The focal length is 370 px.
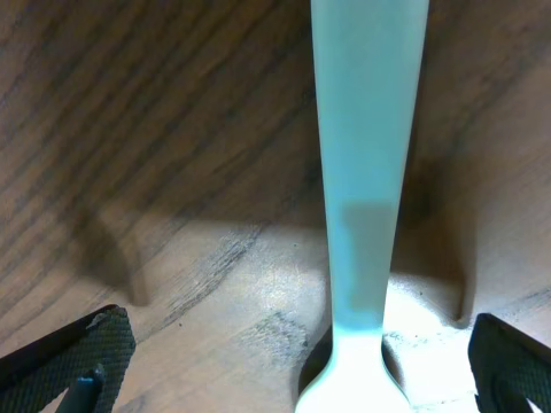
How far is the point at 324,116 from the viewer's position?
7.6 centimetres

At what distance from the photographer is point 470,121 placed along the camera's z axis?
3.16 inches

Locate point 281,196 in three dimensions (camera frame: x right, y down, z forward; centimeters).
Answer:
(0.2, -0.2, 9.2)

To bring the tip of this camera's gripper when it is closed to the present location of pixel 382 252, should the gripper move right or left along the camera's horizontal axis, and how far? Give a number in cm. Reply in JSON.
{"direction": "right", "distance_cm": 2.0}

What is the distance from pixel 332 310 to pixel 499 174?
0.180 feet

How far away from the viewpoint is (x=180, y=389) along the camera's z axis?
11.9 cm

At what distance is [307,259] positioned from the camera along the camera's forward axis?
0.10 meters

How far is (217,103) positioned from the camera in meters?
0.09

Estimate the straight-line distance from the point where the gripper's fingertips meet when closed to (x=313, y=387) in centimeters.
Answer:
1.9

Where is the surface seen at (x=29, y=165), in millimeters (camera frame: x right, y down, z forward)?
(-61, -10, 95)

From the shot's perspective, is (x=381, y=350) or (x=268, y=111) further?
(x=381, y=350)

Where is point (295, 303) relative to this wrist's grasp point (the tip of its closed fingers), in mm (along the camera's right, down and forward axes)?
(1, -8, 8)

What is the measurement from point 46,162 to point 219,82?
49 millimetres

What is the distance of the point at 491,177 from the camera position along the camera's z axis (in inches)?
3.31

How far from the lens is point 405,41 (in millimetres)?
68

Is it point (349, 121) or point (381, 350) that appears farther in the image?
point (381, 350)

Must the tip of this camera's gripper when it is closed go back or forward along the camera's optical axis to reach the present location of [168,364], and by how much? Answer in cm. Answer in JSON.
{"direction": "forward", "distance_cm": 2.1}

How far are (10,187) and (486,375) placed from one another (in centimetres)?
12.6

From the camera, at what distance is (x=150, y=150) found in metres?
0.09

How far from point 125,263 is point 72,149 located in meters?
0.03

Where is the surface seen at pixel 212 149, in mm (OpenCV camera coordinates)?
(-15, -13, 89)

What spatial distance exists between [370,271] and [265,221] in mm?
28

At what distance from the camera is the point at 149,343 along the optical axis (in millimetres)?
113

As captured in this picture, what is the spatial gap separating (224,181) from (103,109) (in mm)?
32

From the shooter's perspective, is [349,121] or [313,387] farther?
[313,387]
